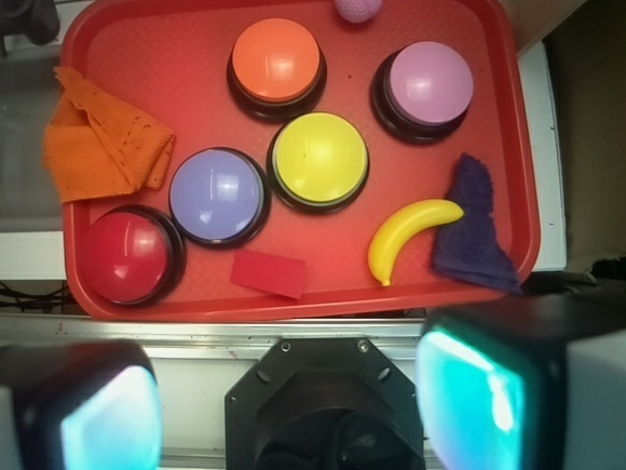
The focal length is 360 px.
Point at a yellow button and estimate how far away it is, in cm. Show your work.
Pixel: (321, 157)
Edges: (320, 112), (320, 211)
Size in pixels = 211 - 112 = 99 px
Physical size ≈ 7.9 cm
Depth = focal length × physical size / size in pixels = 360 × 7.9 / 99 = 28.7 cm
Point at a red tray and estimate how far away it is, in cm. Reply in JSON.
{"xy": [179, 62], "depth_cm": 32.4}
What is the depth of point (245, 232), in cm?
29.1
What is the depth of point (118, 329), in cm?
30.1
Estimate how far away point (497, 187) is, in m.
0.321
